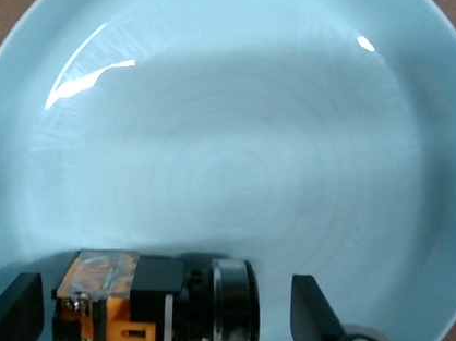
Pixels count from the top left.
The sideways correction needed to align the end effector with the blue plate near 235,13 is 25 mm right.
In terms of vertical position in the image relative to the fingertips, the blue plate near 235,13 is further up.
